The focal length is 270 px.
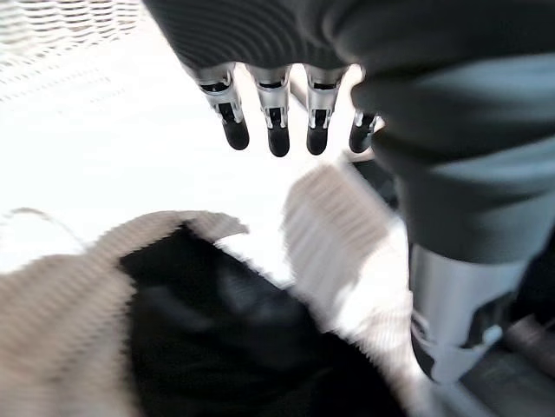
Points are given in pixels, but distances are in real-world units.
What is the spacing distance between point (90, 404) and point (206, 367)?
0.068 m

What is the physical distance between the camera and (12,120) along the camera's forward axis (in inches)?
7.33

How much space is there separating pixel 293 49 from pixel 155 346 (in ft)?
0.632

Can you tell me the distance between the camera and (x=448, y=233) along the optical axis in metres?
0.062

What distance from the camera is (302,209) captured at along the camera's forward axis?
0.317 m

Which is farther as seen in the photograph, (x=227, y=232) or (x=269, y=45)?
(x=227, y=232)

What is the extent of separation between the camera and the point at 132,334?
18.2cm

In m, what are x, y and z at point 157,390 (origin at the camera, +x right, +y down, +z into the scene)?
(-0.082, 0.106, 0.172)

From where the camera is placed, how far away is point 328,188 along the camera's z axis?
1.062ft

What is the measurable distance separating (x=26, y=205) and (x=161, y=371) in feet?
0.458

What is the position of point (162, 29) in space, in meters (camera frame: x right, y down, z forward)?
(-0.034, -0.054, 0.074)

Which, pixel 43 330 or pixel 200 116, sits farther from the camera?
pixel 200 116

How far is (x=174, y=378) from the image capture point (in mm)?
178

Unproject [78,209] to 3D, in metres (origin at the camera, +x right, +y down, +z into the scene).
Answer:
(-0.146, -0.010, 0.189)

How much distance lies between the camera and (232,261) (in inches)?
9.49

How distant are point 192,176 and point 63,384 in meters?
0.173

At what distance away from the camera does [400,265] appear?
33.4cm

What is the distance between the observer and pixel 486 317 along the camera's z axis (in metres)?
0.070

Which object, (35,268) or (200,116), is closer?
(35,268)

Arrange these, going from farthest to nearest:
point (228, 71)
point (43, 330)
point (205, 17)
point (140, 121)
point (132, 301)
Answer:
point (140, 121) → point (132, 301) → point (43, 330) → point (228, 71) → point (205, 17)

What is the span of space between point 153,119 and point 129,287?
0.155 meters

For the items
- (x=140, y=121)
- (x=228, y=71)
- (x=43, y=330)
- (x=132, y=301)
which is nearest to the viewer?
(x=228, y=71)

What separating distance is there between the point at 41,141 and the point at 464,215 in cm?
25.9
